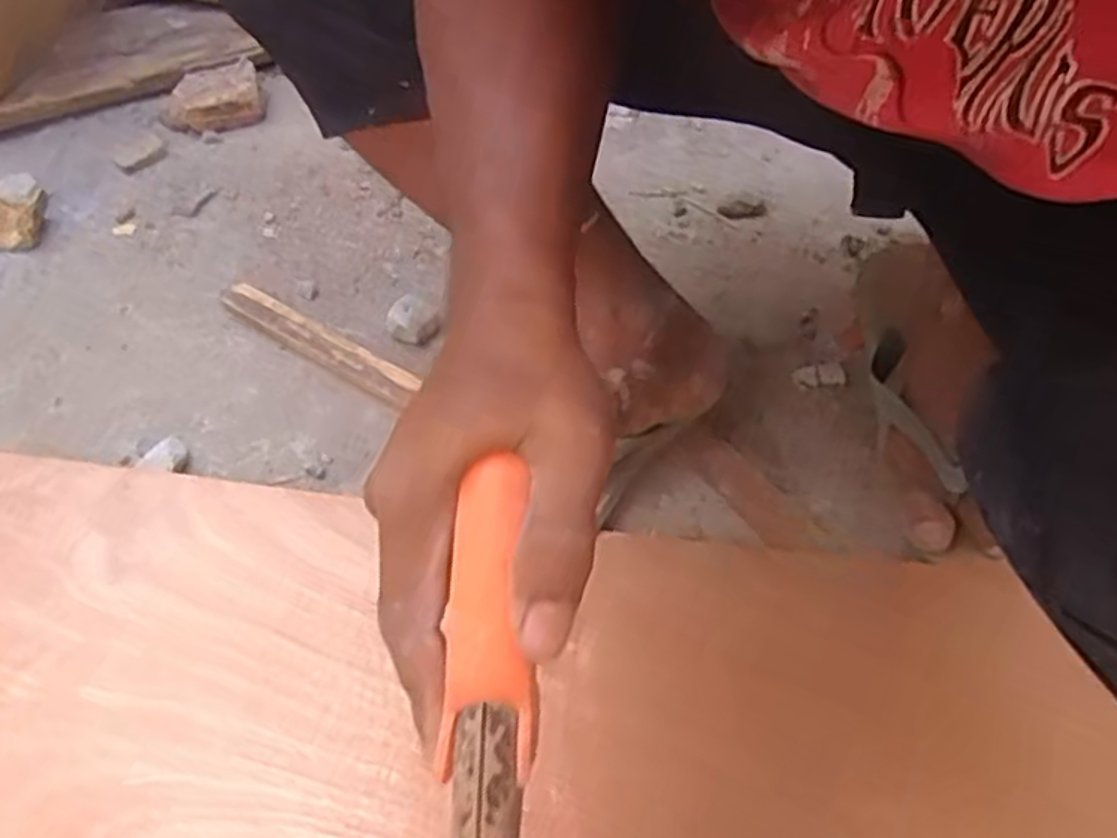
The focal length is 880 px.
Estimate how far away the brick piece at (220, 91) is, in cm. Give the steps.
Endpoints: (162, 116), (263, 88)
Physical span ≈ 12.6 cm
Apparent span = sqrt((263 - 162)^2 + (116 - 88)^2) = 105 px
Depth = focal length * physical span / apparent span = 880 * 12.6 / 105 = 105.6 cm
